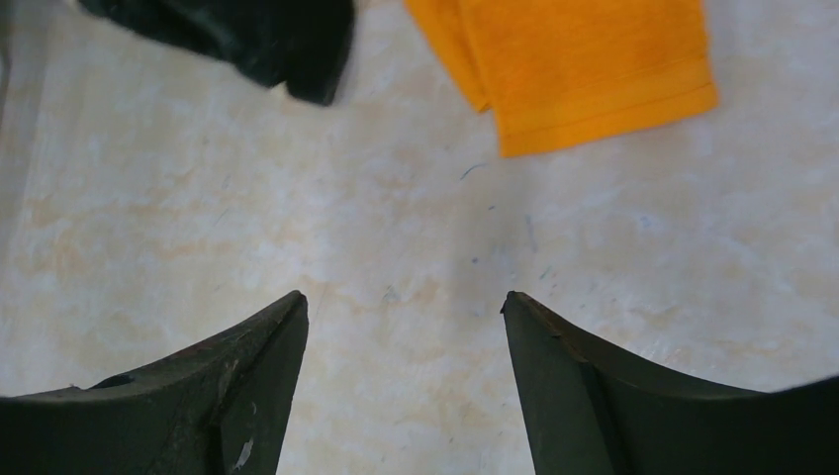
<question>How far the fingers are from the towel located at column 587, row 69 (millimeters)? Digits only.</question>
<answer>179</answer>
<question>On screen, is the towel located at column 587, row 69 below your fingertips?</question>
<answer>no</answer>
